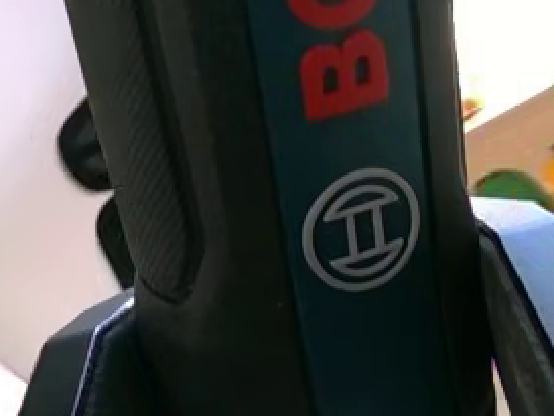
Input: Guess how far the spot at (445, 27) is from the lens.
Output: 6.6 centimetres
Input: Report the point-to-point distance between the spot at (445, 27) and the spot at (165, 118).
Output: 2.4 centimetres
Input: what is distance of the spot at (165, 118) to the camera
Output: 6.2 centimetres
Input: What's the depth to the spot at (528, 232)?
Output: 7.7 centimetres
